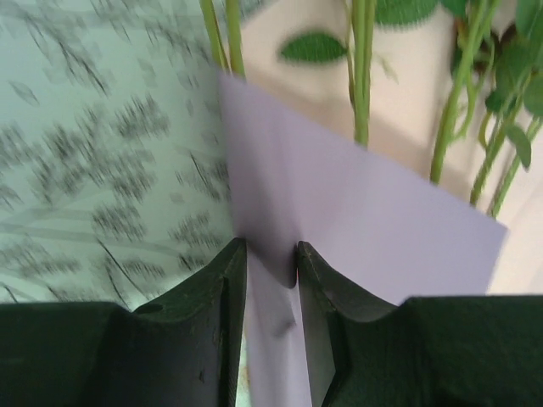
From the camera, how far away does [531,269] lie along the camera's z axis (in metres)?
0.363

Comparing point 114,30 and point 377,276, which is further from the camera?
point 377,276

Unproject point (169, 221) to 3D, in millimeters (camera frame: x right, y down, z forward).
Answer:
(-39, 7, 132)

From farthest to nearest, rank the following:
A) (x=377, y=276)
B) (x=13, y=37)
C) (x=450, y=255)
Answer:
1. (x=450, y=255)
2. (x=377, y=276)
3. (x=13, y=37)

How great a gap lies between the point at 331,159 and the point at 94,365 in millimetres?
145

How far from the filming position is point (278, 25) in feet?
0.449

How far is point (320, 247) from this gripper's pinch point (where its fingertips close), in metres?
0.035

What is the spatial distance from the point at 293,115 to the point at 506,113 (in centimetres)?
17.1

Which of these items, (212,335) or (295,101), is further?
(295,101)

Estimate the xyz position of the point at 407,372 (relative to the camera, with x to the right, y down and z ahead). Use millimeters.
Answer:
(14, 17, 34)

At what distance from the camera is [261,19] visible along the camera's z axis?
0.132 metres

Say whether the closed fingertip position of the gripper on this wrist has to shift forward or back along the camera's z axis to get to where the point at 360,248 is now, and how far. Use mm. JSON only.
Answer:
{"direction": "forward", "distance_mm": 40}

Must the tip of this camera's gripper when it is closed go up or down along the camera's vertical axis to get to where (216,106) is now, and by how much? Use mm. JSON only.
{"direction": "up", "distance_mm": 58}

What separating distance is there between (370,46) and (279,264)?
0.354ft

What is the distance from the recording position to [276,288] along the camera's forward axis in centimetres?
15.9

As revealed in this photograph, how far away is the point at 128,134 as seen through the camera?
0.117m

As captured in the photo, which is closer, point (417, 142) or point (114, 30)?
point (114, 30)

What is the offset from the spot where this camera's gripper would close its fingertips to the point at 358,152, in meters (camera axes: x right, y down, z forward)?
(0.046, -0.046, 0.023)

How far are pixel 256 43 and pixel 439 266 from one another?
196 millimetres

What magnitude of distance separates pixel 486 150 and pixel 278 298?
19.2 cm

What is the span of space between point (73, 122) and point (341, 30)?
0.122 m

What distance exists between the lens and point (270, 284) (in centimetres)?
15.8

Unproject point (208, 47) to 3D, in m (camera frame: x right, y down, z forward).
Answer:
(-0.023, -0.059, 0.125)

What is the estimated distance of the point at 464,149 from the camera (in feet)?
0.770

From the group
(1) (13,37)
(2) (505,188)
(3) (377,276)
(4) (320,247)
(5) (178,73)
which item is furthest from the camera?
(2) (505,188)

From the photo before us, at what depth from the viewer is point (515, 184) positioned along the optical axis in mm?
293

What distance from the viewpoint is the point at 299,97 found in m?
0.150
